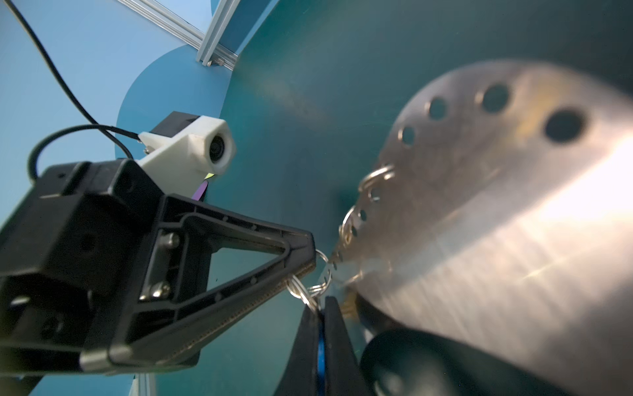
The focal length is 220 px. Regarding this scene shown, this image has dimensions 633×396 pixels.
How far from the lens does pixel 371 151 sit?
0.487 ft

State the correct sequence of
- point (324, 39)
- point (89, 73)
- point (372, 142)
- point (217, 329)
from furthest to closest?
point (89, 73) > point (324, 39) > point (372, 142) > point (217, 329)

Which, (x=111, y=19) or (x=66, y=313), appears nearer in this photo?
(x=66, y=313)

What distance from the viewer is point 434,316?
9.4cm

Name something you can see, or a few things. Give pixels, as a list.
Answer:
- small wire ring [321,256]

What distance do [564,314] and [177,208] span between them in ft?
0.505

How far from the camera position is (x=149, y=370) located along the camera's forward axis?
0.289ft

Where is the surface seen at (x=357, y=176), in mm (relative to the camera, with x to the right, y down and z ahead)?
(27, -3, 152)

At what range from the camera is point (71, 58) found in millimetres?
473

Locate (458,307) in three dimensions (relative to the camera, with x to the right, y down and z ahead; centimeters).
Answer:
(5.6, 4.8, 8.9)

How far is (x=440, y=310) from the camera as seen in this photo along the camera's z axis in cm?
9.4

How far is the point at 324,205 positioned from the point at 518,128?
0.117 metres

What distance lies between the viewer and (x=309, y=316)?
3.12 inches

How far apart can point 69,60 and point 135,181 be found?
0.635 meters

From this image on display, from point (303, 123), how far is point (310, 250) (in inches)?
6.02

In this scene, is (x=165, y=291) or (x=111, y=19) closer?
(x=165, y=291)

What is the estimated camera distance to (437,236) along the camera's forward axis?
0.102 m

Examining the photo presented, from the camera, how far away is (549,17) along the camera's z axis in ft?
0.307
